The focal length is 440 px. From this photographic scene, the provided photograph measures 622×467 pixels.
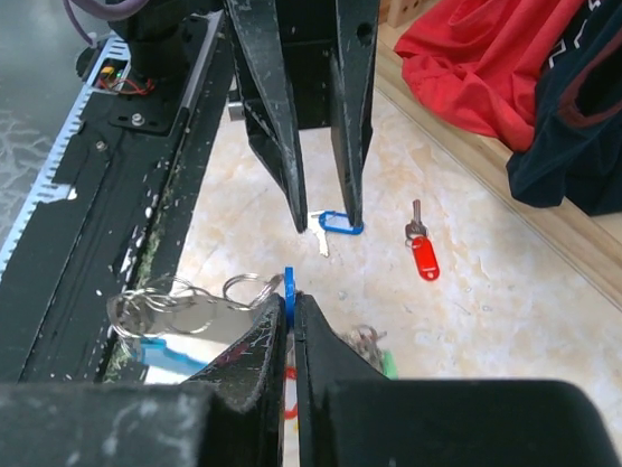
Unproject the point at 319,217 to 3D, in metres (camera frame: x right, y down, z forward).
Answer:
(0.009, -0.016, 0.465)

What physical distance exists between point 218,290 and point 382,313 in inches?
6.30

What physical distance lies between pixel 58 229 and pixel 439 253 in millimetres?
388

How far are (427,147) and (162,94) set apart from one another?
32.1 cm

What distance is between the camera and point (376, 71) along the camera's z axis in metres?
0.546

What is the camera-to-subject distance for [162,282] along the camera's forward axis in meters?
0.429

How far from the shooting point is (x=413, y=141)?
0.529 metres

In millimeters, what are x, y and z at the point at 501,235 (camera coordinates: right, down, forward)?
(208, 3, 478)

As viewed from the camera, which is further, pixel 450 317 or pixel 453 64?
pixel 453 64

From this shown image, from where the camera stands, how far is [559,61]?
426 mm

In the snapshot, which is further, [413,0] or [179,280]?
[413,0]

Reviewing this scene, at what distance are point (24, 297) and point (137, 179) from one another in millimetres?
158

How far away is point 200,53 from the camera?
1.833ft

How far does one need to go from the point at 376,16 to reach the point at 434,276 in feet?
1.020

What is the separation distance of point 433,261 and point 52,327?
37.0 cm

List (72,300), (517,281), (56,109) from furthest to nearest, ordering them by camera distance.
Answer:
(56,109)
(517,281)
(72,300)

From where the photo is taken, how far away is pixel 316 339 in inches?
4.04

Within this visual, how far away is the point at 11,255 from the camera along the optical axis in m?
0.414

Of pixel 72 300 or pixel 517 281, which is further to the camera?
pixel 517 281

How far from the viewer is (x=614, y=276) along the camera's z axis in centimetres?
43.2

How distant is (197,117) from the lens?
1.720ft

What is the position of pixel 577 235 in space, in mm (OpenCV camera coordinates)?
(269, 2, 441)

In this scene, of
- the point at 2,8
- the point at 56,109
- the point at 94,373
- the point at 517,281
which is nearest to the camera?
the point at 94,373
